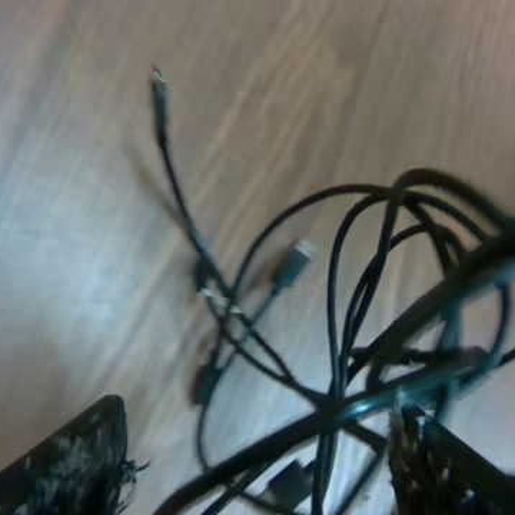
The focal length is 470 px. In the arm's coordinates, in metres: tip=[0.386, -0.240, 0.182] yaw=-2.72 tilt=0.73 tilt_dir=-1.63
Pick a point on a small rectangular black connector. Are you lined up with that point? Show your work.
Small rectangular black connector: at (301, 252)
Going straight down, the gripper lands at: (137, 368)
Gap right in the image ≈ 0.104 m
Gap up in the image ≈ 0.076 m
Image right, in the arm's axes = (cos(yaw), sin(yaw)) = (cos(-2.72), sin(-2.72)) = (-0.912, -0.409)
Image up, in the arm's axes = (-sin(yaw), cos(yaw)) = (0.409, -0.912)
Move = gap right × image right + gap up × image up = 0.104 × (-0.912, -0.409) + 0.076 × (0.409, -0.912) = (-0.064, -0.112) m
Target = tip + move = (0.386, -0.240) + (-0.064, -0.112) = (0.322, -0.352) m
Distance to move = √((-0.064)² + (-0.112)²) = 0.129 m
Lined up (within 0.02 m)? 0.129 ≥ 0.02, so no
